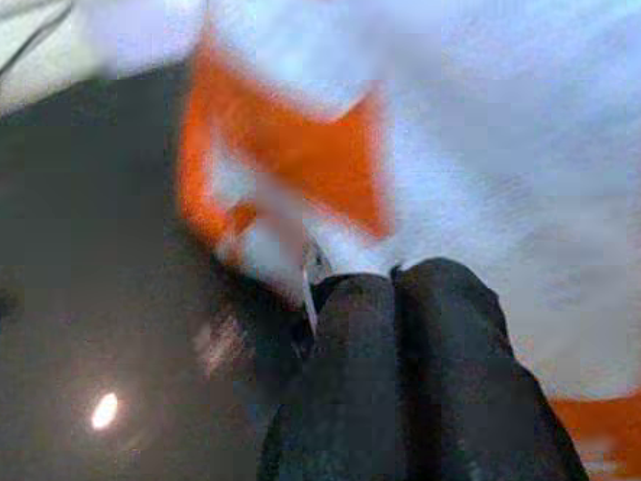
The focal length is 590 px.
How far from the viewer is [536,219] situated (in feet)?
0.445

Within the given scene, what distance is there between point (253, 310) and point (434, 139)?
0.414 feet

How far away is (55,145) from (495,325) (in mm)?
248

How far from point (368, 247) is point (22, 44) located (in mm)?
231

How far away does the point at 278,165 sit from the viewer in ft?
0.635

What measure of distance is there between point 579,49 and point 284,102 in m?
0.092

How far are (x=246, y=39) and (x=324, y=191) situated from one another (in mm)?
53

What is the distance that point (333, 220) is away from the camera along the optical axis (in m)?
0.183

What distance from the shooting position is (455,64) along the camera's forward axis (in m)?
0.132

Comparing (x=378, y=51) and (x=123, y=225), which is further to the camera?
(x=123, y=225)

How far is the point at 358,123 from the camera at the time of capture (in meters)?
0.163

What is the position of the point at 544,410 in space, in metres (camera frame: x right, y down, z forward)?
(0.025, 0.019, 0.063)

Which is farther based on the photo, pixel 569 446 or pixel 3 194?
pixel 3 194

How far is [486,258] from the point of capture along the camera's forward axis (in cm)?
15.0

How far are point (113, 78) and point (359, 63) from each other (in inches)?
7.44

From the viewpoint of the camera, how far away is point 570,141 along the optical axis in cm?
12.1

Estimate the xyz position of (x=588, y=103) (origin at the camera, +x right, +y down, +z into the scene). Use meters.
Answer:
(0.054, -0.028, 0.116)

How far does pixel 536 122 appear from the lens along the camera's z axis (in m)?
0.125

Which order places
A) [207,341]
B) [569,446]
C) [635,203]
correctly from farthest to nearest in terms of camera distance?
1. [207,341]
2. [635,203]
3. [569,446]

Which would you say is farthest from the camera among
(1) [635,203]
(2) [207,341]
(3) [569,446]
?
(2) [207,341]

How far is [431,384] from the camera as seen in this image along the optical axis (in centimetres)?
6.5

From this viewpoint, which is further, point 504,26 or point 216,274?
point 216,274

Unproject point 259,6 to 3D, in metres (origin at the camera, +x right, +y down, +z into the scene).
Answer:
(-0.018, -0.068, 0.171)
